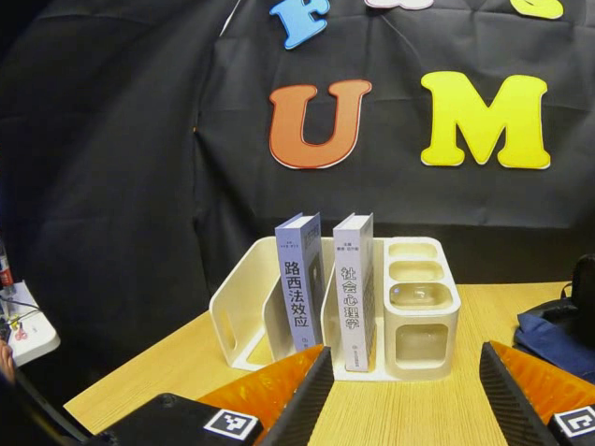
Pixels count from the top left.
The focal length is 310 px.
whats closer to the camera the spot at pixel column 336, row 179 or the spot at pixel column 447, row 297 The spot at pixel column 447, row 297.
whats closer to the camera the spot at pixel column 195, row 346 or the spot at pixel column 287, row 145 The spot at pixel column 195, row 346.
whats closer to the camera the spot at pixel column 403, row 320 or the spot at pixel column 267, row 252 The spot at pixel column 403, row 320.
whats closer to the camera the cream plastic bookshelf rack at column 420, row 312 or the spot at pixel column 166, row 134 The cream plastic bookshelf rack at column 420, row 312.
